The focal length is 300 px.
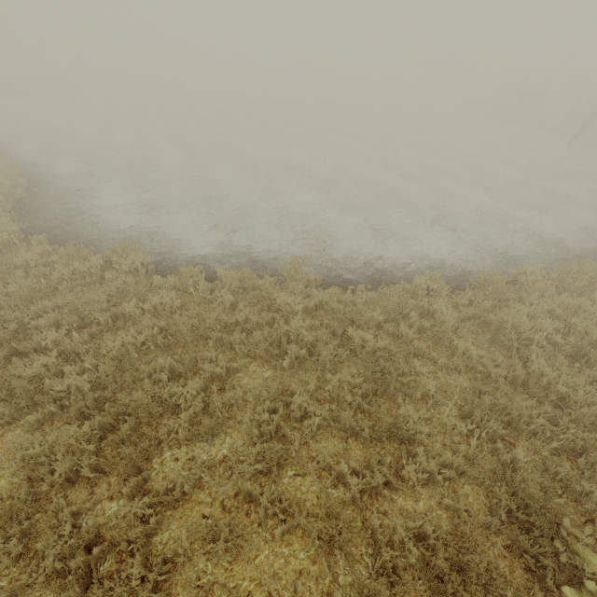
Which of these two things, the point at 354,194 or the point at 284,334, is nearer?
the point at 284,334

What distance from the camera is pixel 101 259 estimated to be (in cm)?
689

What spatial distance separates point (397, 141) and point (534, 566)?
23420mm

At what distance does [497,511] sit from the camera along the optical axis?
346cm

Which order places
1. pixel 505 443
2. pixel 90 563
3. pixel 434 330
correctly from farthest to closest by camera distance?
1. pixel 434 330
2. pixel 505 443
3. pixel 90 563

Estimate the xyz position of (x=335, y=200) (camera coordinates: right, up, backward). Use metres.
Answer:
(1.47, 3.92, -11.89)

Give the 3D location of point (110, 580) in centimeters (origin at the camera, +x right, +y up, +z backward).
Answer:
(-181, -272, -288)

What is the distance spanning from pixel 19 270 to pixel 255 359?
5952 millimetres

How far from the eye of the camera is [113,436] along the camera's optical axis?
382 centimetres

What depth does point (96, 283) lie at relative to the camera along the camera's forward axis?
258 inches

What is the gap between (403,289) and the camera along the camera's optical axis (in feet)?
22.4

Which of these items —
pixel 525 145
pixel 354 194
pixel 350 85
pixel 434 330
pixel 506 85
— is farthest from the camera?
pixel 350 85

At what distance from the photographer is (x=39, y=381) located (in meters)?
4.53

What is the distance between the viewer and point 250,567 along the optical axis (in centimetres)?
312

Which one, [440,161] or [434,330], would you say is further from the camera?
[440,161]

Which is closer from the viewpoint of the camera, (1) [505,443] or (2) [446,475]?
(2) [446,475]

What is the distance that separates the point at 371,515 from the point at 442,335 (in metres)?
3.29

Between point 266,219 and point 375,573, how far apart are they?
9.18m

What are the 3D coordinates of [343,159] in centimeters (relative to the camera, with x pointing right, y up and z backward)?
(254, 777, -1675)
